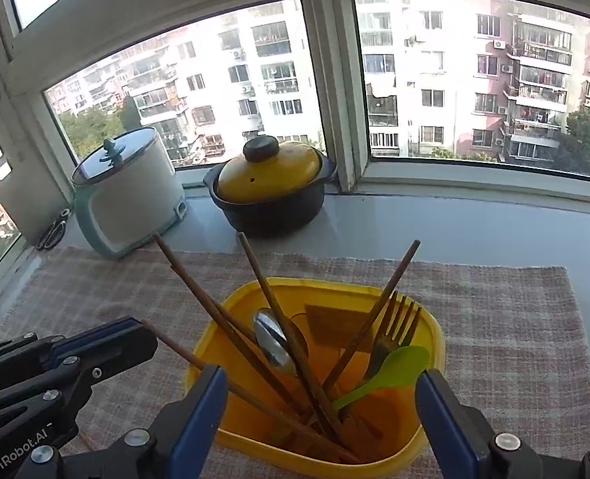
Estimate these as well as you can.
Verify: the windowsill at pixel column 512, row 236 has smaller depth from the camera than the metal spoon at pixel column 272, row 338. No.
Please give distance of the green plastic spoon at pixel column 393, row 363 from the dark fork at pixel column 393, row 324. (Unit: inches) 1.0
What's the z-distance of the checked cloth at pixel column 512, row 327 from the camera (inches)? 12.1
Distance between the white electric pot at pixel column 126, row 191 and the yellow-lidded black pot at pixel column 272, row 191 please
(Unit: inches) 9.3
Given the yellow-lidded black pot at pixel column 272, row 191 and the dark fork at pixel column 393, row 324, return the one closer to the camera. dark fork
